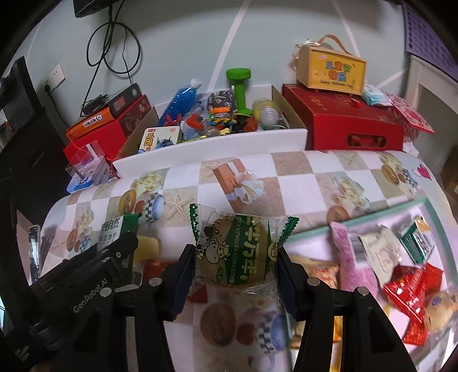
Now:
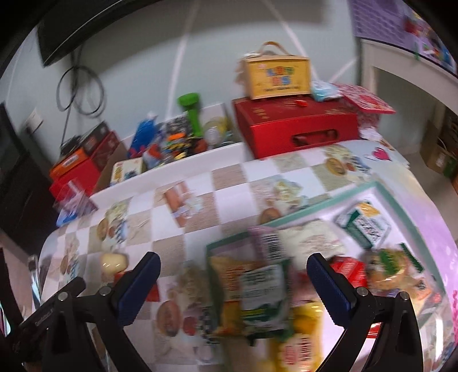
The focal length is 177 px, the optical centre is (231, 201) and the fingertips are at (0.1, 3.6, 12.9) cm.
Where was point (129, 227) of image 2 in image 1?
[166, 204]
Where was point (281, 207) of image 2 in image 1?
[348, 207]
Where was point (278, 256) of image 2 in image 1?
[362, 260]
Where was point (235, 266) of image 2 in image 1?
[320, 267]
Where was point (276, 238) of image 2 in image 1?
[359, 240]
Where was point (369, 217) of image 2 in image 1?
[422, 233]
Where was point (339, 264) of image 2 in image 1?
[410, 273]
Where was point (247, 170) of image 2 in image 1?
[310, 160]
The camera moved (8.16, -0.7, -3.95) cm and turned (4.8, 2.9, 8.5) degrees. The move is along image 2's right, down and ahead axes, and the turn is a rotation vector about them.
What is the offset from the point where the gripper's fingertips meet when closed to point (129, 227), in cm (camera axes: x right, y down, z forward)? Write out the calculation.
Same point in image 1: (166, 204)
Lens distortion: too large to triangulate
Depth ≈ 29.0 cm
Right of the camera ≈ -19.2 cm
Down from the camera ≈ 4.8 cm
From the fingertips = (right, down, depth) - fingertips = (-19.2, 4.8, 29.0) - (0.1, 3.6, 12.9) = (-19.3, 1.2, 16.1) cm
If I closed now, would that point be between the fingertips? no
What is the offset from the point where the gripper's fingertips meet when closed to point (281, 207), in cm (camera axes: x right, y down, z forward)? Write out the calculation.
Same point in image 1: (348, 207)
Lens distortion: too large to triangulate
Depth ≈ 26.3 cm
Right of the camera ≈ 7.6 cm
Down from the camera ≈ 0.9 cm
From the fingertips = (right, down, depth) - fingertips = (7.6, 0.9, 26.3) - (0.1, 3.6, 12.9) = (7.5, -2.7, 13.4) cm
If I closed now, would that point be between the fingertips? no
